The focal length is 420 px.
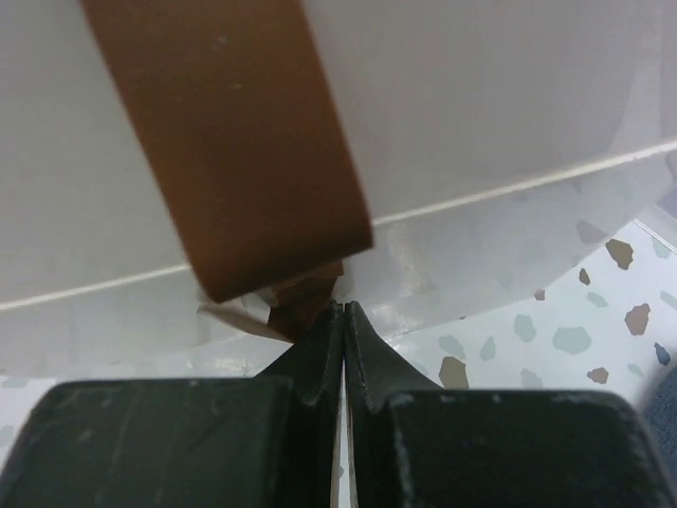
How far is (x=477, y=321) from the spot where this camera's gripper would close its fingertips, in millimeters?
120

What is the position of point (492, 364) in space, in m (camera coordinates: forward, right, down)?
(0.230, 0.081, 0.058)

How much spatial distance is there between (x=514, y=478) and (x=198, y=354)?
221 millimetres

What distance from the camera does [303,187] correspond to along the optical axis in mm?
53

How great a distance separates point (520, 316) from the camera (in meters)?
0.239

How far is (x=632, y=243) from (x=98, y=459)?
0.296 meters

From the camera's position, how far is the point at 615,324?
0.235m

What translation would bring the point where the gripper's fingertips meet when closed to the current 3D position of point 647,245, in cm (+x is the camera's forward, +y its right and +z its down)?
(10.2, 18.6, -2.7)

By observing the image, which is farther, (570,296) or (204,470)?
(570,296)

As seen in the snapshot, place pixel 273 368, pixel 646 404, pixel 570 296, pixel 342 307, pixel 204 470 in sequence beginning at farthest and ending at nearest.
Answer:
pixel 570 296 > pixel 646 404 > pixel 342 307 > pixel 273 368 > pixel 204 470

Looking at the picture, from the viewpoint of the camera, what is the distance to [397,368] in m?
0.086

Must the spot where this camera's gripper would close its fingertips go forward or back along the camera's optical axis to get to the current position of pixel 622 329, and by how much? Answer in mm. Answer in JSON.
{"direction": "forward", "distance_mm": 84}

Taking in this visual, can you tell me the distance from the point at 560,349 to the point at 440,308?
3.13 inches

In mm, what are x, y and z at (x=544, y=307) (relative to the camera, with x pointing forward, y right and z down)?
(241, 115, 27)

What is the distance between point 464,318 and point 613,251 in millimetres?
103

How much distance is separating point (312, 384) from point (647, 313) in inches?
9.45

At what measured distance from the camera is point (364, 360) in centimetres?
9.1

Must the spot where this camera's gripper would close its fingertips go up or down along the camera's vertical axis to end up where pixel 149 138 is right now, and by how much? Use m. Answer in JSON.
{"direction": "up", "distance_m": 0.032}

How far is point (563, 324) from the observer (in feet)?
0.775

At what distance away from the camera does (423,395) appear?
1.31 inches

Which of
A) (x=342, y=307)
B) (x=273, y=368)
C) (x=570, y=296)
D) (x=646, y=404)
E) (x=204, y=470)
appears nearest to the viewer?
(x=204, y=470)

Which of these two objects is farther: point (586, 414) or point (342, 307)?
point (342, 307)

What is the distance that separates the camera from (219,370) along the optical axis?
0.773 ft

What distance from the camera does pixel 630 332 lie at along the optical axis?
232 millimetres

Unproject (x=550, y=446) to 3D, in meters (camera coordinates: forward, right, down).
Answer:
(0.031, 0.015, 0.014)

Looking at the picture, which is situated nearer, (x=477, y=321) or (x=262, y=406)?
(x=262, y=406)

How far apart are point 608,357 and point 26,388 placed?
1.089 ft
